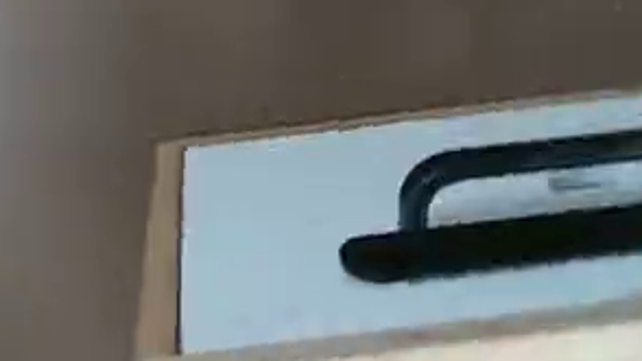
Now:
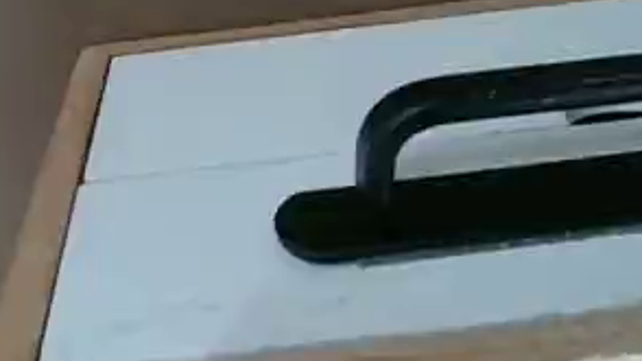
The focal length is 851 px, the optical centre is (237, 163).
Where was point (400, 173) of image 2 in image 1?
[434, 221]
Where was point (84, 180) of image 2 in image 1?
[182, 233]
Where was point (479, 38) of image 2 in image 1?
[488, 129]
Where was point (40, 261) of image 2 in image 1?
[168, 280]
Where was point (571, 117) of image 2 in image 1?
[558, 182]
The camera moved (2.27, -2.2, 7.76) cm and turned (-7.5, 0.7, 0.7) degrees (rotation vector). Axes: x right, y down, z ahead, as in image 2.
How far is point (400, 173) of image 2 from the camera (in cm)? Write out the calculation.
Match in image 1: (434, 221)
Lens distortion: small
Without the rotation = (434, 221) rotated by (7.5, -0.7, -0.7) degrees = (423, 107)
Parallax in y = 107 − 173 = -66 px
Pixels from centre = 107 − 163 = -56 px
Depth = (focal length × move down − pixels from centre × move ahead) / parallax = (851 × (-2.2) − (-56) × 7.76) / (-66) = (-1872.2 − (-434.56)) / (-66) = -1437.64 / (-66) = 21.8 cm
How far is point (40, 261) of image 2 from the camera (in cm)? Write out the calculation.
Match in image 1: (168, 280)
Lens distortion: small
Without the rotation = (168, 280) rotated by (7.5, -0.7, -0.7) degrees = (159, 169)
Parallax in x = 159 − 40 = 119 px
Pixels from centre = 159 − 237 = -78 px
Depth = (focal length × move right − pixels from centre × move ahead) / parallax = (851 × 2.27 − (-78) × 7.76) / 119 = (1931.77 − (-605.28)) / 119 = 2537.05 / 119 = 21.3 cm
